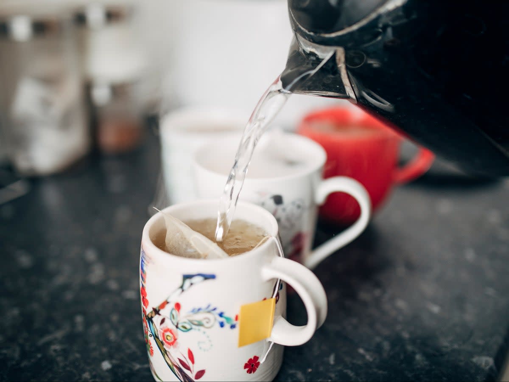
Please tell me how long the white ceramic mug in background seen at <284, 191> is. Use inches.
5 inches
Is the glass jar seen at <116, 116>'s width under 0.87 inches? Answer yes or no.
No
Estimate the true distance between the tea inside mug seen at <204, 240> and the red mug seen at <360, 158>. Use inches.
8 inches
